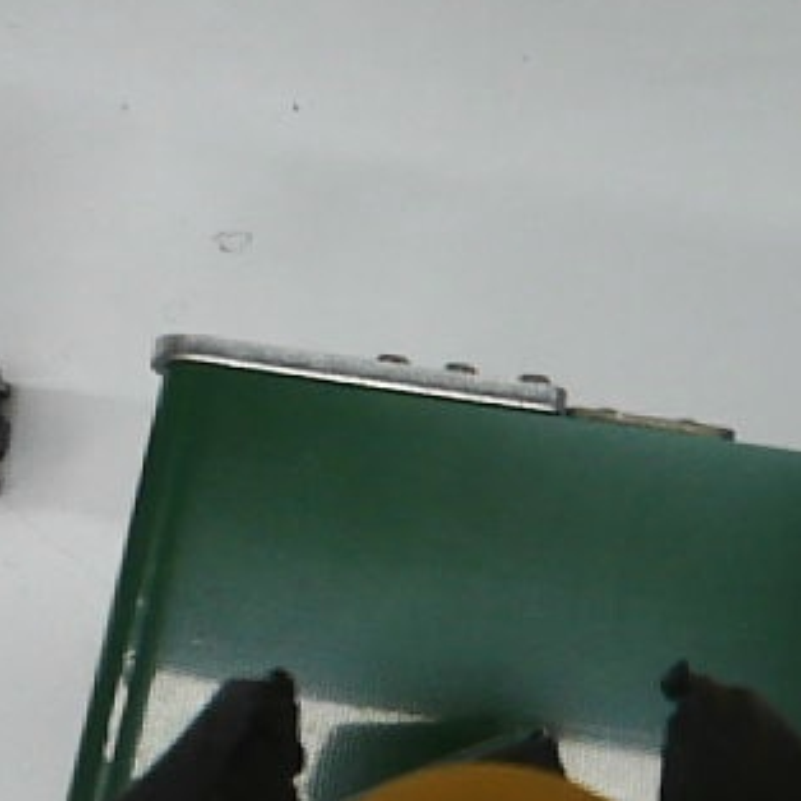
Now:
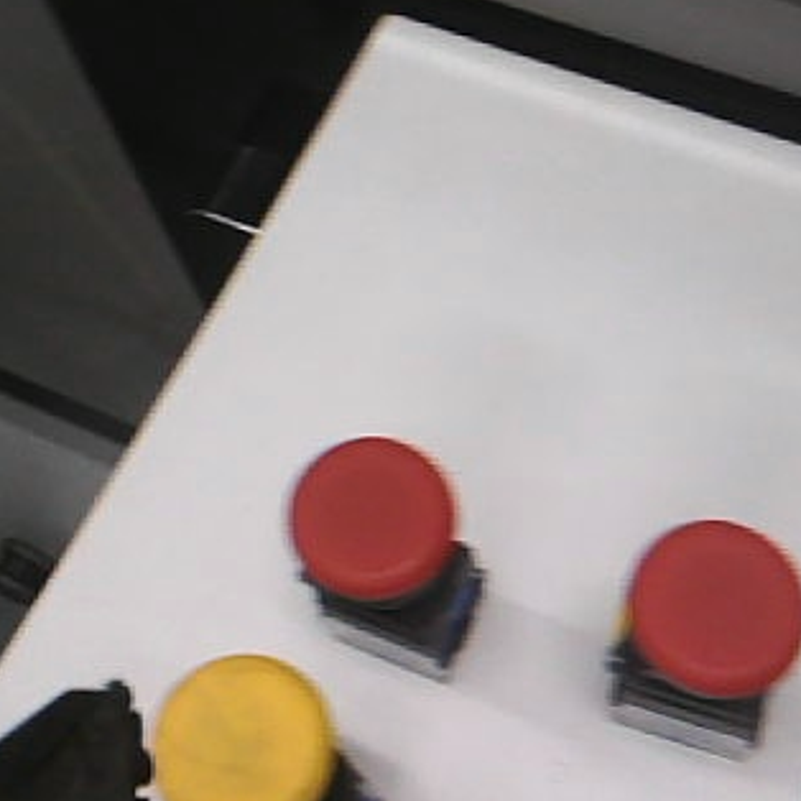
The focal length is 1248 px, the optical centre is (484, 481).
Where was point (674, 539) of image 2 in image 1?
out of view
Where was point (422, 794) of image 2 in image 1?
out of view
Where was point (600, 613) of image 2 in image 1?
out of view
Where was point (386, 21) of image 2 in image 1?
out of view
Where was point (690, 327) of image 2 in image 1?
out of view
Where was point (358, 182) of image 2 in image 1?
out of view
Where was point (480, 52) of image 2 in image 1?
out of view
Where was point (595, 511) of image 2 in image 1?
out of view
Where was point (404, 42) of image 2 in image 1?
out of view
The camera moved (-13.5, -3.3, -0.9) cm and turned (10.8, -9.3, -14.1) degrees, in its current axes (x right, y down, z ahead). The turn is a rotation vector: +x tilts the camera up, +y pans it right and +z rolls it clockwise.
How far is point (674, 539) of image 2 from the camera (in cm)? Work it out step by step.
Match in image 1: out of view, so can't triangulate
Depth by eye ≈ 26.9 cm
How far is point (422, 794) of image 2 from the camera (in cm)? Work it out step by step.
Match in image 1: out of view, so can't triangulate
Depth by eye ≈ 32.1 cm
